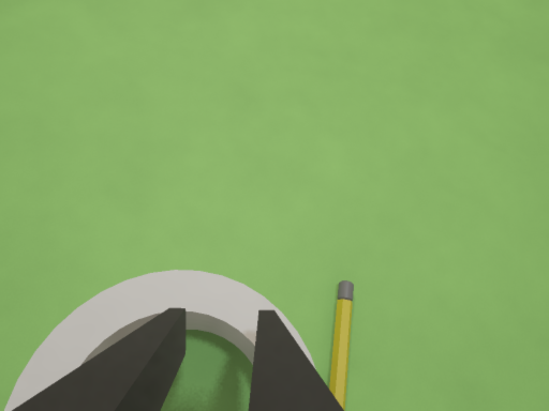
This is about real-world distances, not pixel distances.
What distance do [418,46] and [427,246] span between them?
172 millimetres

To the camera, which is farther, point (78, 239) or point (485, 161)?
point (485, 161)

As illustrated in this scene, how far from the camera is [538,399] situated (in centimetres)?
19.5

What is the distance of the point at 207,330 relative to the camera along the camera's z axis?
18.4 centimetres

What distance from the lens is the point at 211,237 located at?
21.1 cm

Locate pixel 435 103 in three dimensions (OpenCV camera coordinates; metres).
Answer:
(0.118, -0.075, 0.279)

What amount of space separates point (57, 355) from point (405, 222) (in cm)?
18.9

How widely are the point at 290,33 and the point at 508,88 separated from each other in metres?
0.175

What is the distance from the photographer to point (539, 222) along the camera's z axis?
0.801 feet

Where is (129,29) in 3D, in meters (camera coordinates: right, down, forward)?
(-0.103, -0.126, 0.272)

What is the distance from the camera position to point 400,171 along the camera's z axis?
247 mm

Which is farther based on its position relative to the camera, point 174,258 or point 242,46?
point 242,46

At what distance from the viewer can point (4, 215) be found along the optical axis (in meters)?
0.202

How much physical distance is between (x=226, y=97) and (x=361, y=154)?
97mm

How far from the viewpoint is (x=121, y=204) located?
213 millimetres

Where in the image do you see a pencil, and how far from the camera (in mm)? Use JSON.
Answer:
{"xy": [341, 341], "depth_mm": 188}

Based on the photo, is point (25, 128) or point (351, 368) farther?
point (25, 128)

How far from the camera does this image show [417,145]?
0.850 ft
